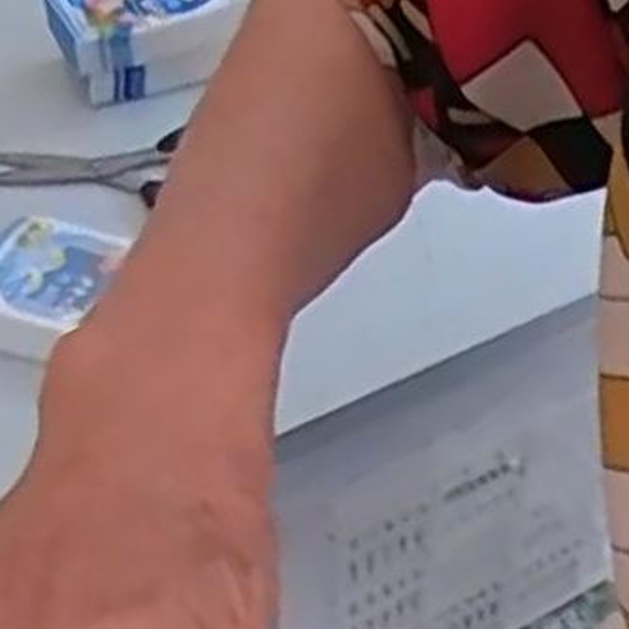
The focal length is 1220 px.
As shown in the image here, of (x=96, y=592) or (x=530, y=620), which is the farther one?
(x=530, y=620)

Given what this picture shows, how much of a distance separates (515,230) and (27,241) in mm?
231

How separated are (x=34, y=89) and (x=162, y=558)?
0.571m

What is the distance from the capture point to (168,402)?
25.3 cm

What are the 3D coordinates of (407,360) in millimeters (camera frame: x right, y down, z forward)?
(41, 20, 532)

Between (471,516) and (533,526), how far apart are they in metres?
0.147

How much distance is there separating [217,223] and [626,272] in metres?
0.097

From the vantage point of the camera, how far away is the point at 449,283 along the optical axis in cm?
52.8

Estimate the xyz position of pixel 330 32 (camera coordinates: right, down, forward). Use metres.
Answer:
(0.005, -0.082, 0.359)

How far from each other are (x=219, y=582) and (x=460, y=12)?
7.29 inches

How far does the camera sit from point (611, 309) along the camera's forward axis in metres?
0.273

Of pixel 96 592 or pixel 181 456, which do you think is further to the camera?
pixel 181 456

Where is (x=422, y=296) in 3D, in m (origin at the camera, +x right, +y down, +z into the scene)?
(0.046, -0.008, 0.524)

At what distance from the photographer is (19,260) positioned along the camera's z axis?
576 mm

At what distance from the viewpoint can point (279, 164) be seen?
317 millimetres

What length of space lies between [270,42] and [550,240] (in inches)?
8.91

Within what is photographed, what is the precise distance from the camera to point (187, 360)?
260 millimetres

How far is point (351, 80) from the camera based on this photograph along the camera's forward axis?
0.346 metres

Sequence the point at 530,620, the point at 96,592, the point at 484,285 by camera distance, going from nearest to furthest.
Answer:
the point at 96,592 → the point at 484,285 → the point at 530,620

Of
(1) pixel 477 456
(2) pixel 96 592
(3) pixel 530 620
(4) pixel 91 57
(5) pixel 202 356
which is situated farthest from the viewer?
(3) pixel 530 620

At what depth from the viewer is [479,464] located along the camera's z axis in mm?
1022

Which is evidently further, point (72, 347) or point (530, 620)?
point (530, 620)

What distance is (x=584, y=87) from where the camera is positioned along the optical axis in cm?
32.6
